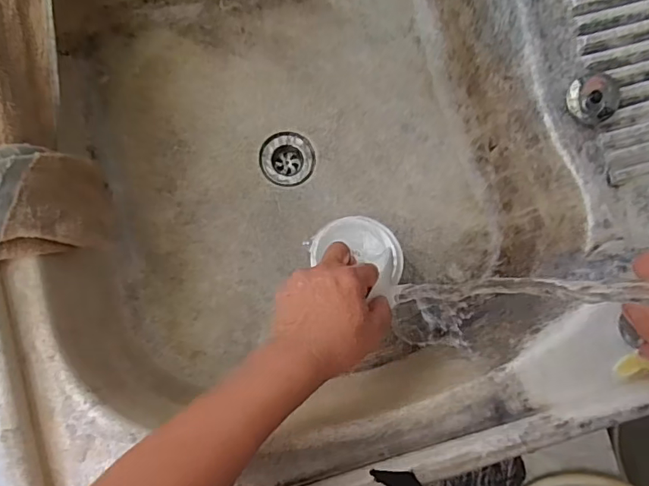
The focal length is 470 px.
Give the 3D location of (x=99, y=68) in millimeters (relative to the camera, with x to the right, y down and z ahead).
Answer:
(-267, -207, 542)

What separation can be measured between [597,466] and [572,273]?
96.0 cm

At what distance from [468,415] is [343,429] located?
95 millimetres

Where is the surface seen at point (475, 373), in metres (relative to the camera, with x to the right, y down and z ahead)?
(0.119, 0.104, 0.389)

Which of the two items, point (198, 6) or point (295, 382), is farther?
point (198, 6)

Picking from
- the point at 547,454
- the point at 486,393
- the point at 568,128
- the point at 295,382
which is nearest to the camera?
the point at 295,382

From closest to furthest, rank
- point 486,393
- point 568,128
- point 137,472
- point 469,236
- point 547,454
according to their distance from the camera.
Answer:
1. point 137,472
2. point 486,393
3. point 568,128
4. point 469,236
5. point 547,454

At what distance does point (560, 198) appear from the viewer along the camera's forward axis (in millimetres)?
473

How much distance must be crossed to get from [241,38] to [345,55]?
0.133m

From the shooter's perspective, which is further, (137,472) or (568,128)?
(568,128)

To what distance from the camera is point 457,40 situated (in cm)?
57.4

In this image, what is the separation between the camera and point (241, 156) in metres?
0.584

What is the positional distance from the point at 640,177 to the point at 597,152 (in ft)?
0.170

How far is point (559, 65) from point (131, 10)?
0.474m

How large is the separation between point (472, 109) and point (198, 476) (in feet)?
1.620

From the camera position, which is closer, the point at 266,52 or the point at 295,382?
the point at 295,382

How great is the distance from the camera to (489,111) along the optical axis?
54.8 cm

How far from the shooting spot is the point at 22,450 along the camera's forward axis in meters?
0.313

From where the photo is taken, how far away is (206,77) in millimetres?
583

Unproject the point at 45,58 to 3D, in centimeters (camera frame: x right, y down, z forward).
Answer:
(-25.0, -16.6, 40.6)

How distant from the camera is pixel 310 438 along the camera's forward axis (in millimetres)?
353

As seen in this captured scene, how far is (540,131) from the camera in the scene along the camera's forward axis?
1.568 ft

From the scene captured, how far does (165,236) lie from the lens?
21.03 inches
